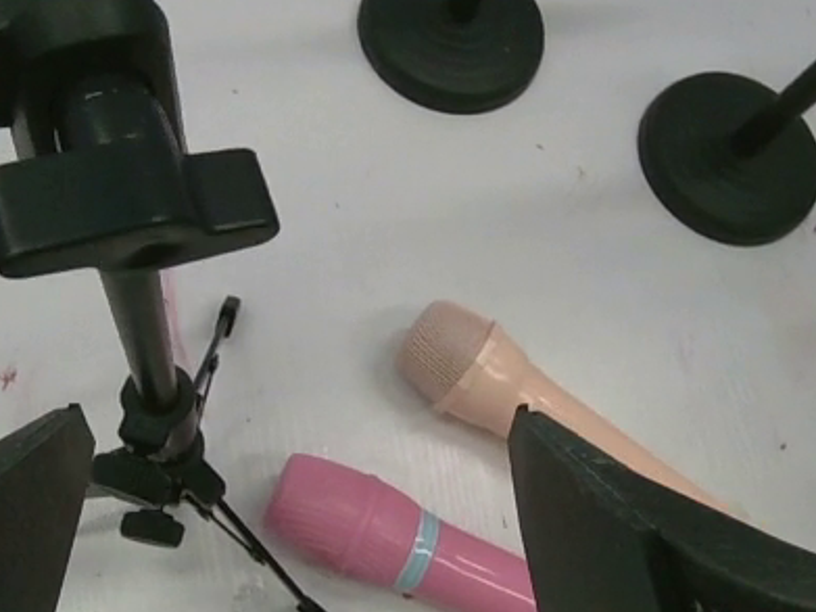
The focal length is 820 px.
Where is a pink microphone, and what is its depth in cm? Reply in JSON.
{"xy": [349, 519], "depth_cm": 33.5}
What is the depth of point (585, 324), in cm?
42.9
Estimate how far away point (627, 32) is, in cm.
50.2
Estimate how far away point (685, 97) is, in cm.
47.5
